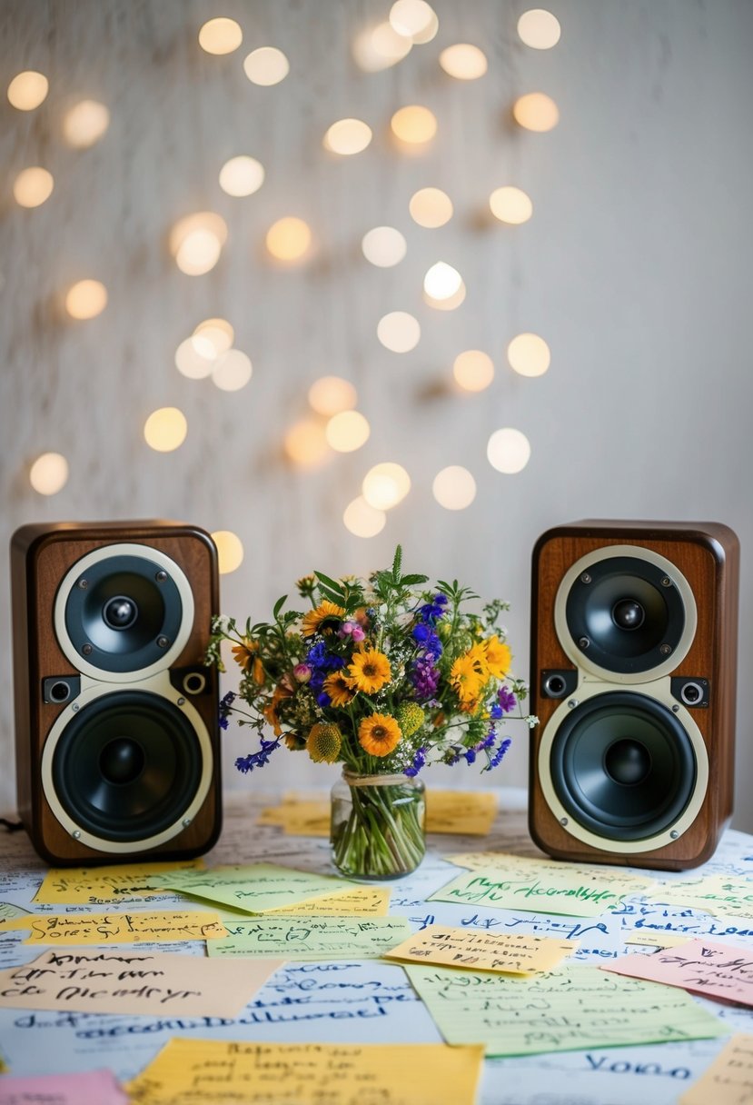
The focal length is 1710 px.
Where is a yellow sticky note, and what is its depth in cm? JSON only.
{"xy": [121, 927], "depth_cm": 117.1}
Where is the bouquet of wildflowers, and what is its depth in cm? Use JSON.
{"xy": [375, 691], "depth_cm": 121.9}
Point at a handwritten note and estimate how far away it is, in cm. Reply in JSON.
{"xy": [556, 1010], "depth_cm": 105.1}
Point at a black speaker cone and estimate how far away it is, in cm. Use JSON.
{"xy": [127, 766], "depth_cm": 130.1}
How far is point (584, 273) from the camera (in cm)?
149.3
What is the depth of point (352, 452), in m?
1.510
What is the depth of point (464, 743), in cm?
126.6
